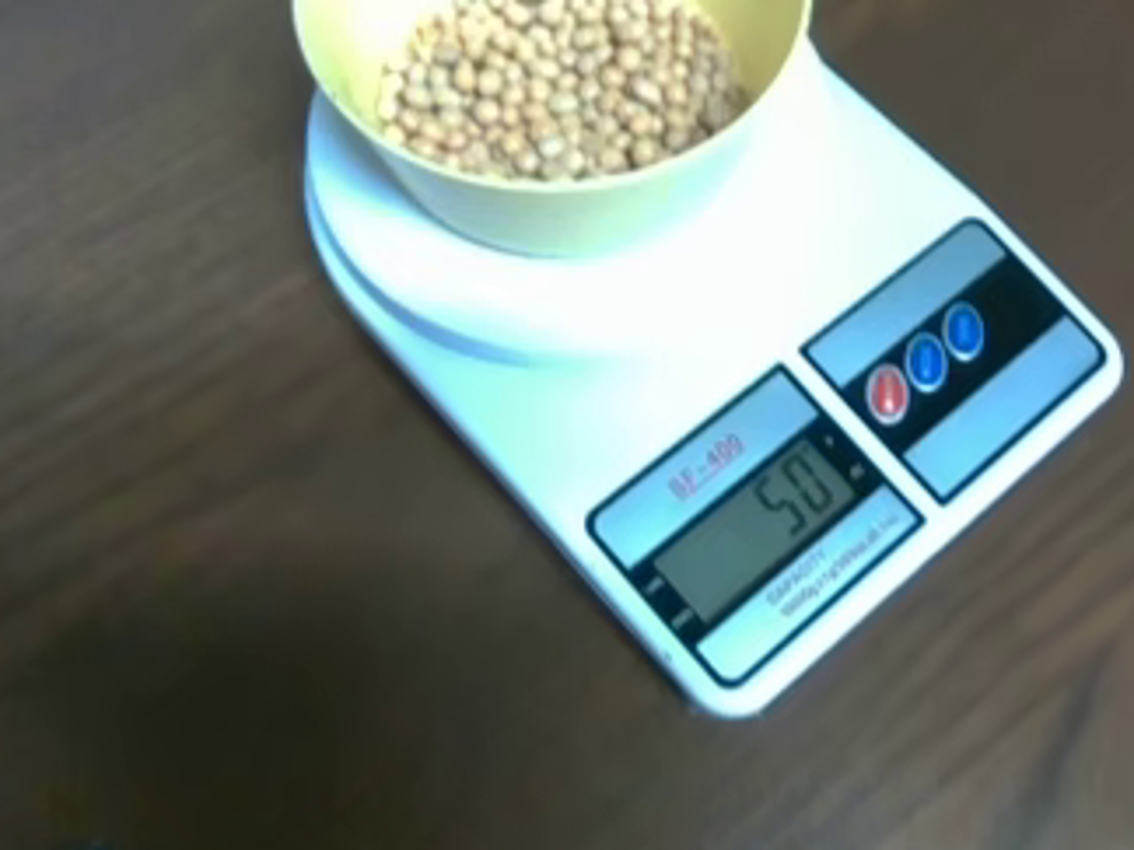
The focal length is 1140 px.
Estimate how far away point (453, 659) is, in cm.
28.1
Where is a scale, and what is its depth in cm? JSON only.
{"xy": [754, 400], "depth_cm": 28.9}
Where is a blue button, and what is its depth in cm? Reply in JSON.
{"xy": [925, 355], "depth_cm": 29.8}
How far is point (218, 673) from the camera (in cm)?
27.7
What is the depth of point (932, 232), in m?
0.310
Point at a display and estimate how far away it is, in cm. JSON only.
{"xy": [792, 498], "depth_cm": 28.2}
